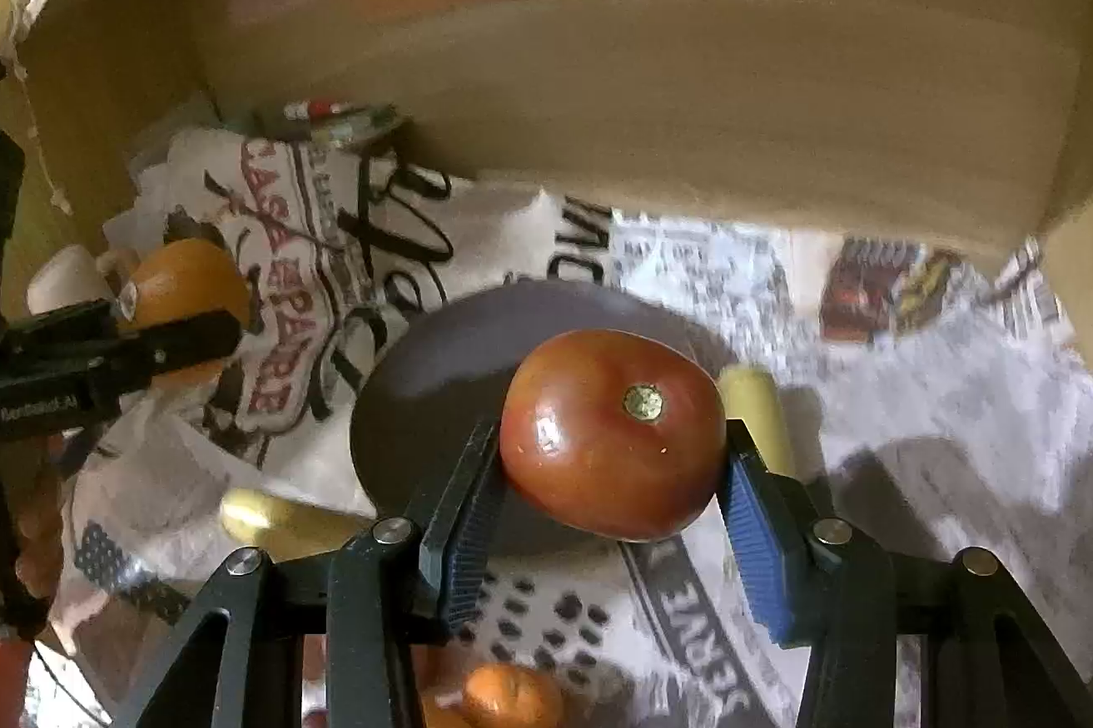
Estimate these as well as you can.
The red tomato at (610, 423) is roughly 4.6 cm across.
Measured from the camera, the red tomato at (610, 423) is 9.5 cm away.
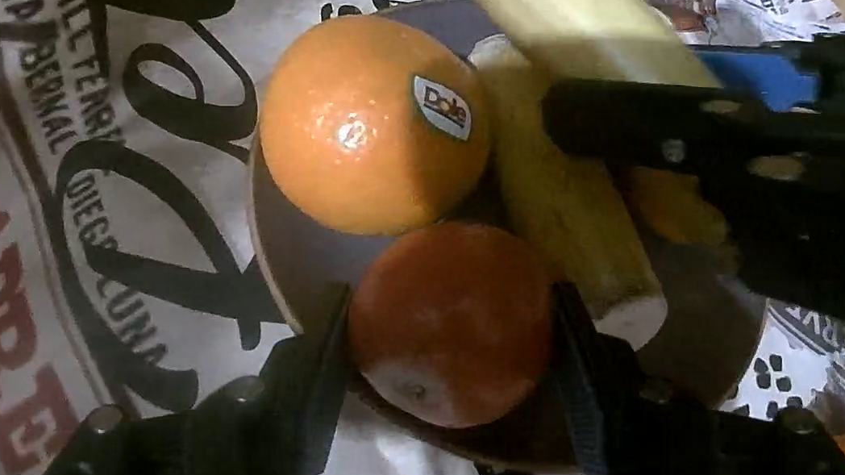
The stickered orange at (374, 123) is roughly 6.2 cm across.
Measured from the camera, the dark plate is 14.8 cm away.
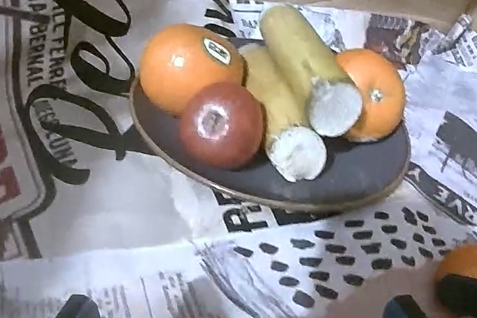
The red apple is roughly 4.5 cm across.
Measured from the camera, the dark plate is 24.4 cm away.
